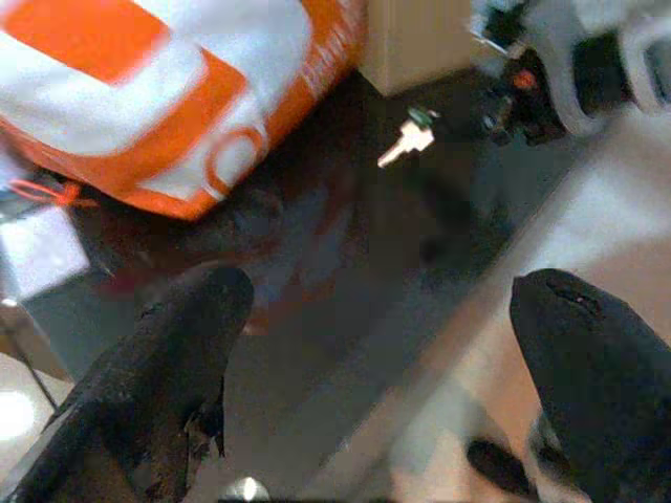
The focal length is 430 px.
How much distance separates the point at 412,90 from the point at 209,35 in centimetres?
21.9

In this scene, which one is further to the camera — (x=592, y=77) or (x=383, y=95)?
(x=383, y=95)

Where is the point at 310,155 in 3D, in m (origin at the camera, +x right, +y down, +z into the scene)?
(-0.025, -0.089, 0.374)

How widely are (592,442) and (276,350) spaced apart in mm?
232

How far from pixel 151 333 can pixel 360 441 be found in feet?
0.786

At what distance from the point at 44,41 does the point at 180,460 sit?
236 mm

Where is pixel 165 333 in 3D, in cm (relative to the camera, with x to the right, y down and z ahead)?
(-2.8, 1.2, 6.8)

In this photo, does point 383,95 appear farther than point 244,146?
Yes

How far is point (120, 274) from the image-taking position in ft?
1.043

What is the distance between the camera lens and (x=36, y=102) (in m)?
0.233

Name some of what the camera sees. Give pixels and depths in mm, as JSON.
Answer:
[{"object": "keys", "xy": [407, 136], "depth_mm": 378}]

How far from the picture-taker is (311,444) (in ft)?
0.825

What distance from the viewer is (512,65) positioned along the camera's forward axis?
0.814ft

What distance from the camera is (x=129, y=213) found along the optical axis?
0.345m

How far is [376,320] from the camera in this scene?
0.962ft

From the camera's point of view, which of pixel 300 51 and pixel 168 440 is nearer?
pixel 168 440

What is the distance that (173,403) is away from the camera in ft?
0.218

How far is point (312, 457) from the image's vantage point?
24.8 cm
